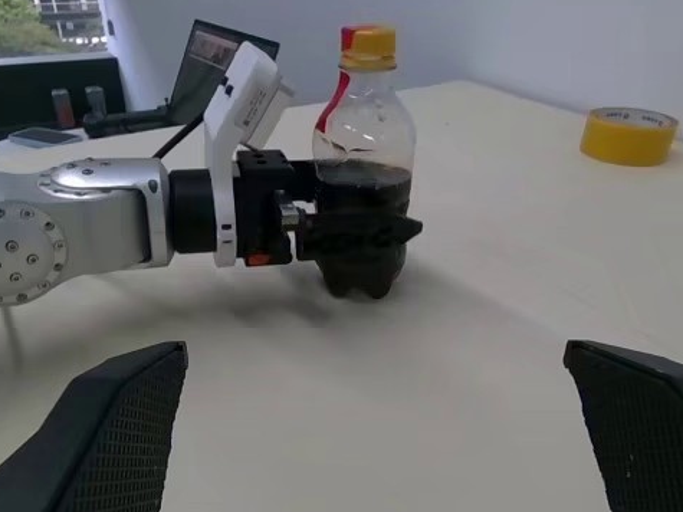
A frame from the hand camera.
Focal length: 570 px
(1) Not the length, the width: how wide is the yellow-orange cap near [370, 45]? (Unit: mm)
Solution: 28 mm.
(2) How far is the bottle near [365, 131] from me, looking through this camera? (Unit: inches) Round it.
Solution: 13 in.
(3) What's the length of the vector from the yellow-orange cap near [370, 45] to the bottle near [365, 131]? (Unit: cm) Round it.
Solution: 5 cm.
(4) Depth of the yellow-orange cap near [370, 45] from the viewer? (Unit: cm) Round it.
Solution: 30 cm.
